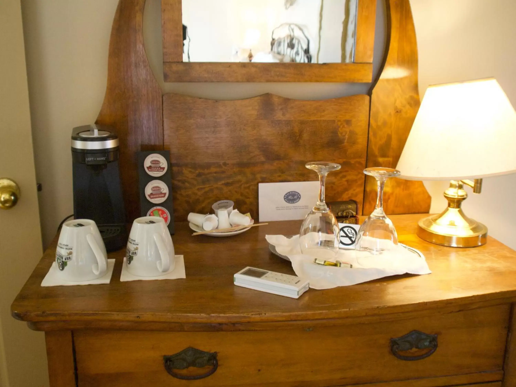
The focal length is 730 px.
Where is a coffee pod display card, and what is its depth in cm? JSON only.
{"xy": [155, 186], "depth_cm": 154.2}
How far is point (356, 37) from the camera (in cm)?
159.8
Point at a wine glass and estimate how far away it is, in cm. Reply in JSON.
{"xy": [320, 220], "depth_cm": 136.9}
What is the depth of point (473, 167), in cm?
145.1
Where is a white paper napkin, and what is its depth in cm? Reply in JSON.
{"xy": [352, 257], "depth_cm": 140.6}
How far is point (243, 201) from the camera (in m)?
1.648
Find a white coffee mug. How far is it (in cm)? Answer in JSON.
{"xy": [81, 251], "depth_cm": 127.0}
